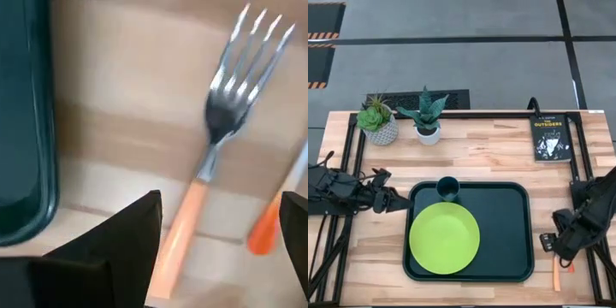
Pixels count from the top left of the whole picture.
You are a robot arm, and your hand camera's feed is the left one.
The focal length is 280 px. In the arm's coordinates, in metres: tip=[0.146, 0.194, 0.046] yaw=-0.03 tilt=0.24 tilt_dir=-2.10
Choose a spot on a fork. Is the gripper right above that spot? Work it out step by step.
Fork: pixel (214, 136)
Going straight down, the gripper lands at: (226, 133)
Offset right in the picture ~ -0.007 m
Offset up in the picture ~ -0.002 m
Picture right, in the arm's axes = (cos(yaw), sin(yaw)) = (cos(-0.03), sin(-0.03)) = (1.000, -0.030)
Picture up, in the arm's axes = (-sin(yaw), cos(yaw)) = (0.030, 1.000)
Move = offset right * picture right + offset up * picture up = -0.007 * (1.000, -0.030) + (-0.002) * (0.030, 1.000) = (-0.007, -0.002) m
New position = tip + move = (0.146, 0.194) + (-0.007, -0.002) = (0.139, 0.192) m
Distance to move = sqrt((-0.007)**2 + (-0.002)**2) = 0.007 m
Lined up (within 0.02 m)? 0.007 < 0.02, so yes
